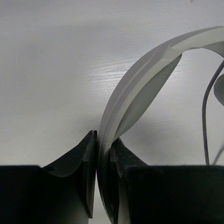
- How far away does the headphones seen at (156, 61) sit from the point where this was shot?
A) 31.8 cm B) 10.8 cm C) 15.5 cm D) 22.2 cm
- B) 10.8 cm
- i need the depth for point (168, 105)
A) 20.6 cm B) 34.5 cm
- B) 34.5 cm
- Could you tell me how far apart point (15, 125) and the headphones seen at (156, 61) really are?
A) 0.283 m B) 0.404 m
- A) 0.283 m
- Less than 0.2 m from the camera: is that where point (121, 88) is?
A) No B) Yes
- B) Yes
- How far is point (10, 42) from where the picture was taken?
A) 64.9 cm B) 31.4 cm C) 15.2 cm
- B) 31.4 cm
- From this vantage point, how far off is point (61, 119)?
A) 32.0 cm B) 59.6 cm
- A) 32.0 cm
